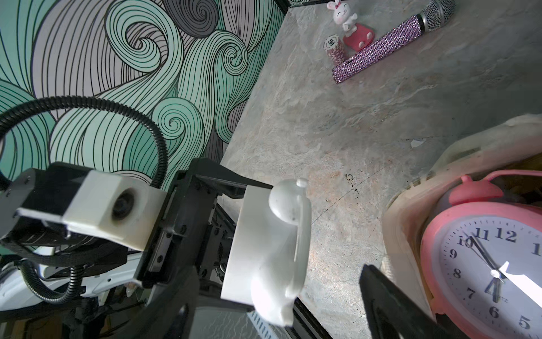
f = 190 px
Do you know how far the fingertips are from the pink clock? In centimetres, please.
18.4cm away.
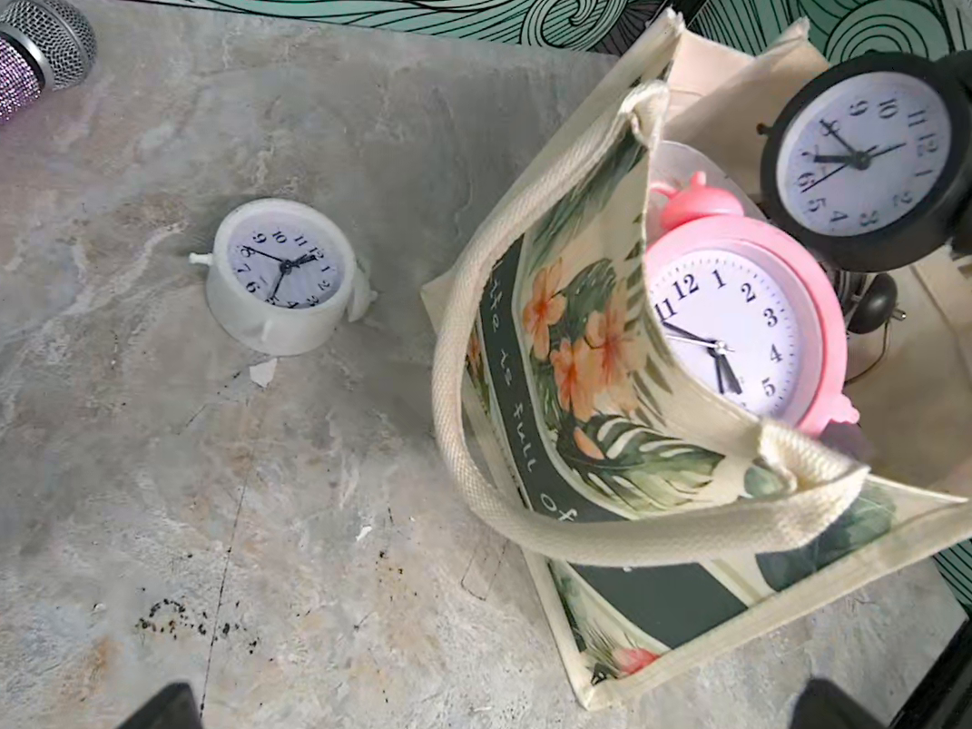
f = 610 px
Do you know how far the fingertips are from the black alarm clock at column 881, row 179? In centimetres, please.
28.0cm away.
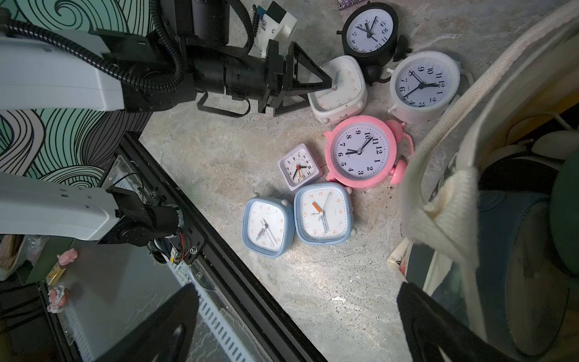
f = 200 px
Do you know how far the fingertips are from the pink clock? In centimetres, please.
27.2cm away.
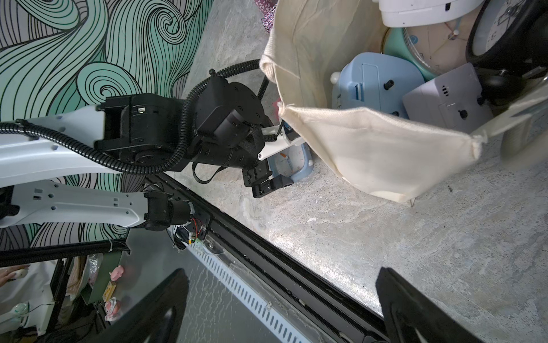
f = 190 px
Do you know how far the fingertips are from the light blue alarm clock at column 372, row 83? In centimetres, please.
17.6cm away.
